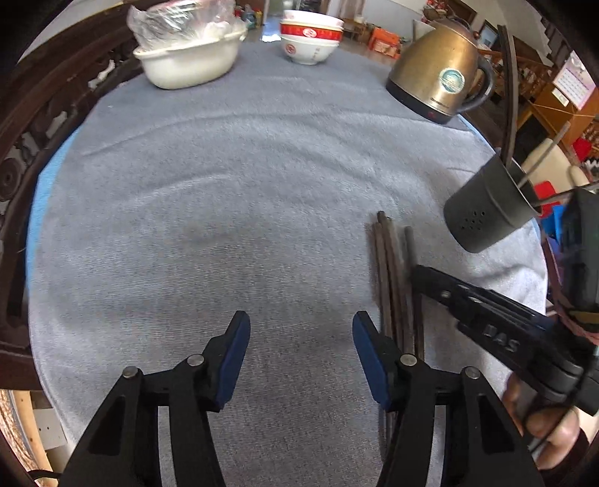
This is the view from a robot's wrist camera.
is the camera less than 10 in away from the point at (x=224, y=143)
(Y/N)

Y

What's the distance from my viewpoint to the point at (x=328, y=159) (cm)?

Looks like 21.8 cm.

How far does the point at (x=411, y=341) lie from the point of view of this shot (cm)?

Somewhere near 15.6 cm.

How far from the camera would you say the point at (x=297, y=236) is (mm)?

Roughly 179 mm.

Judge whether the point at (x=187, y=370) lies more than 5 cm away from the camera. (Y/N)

Y

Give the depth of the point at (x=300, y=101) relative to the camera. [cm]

25.9 cm from the camera.

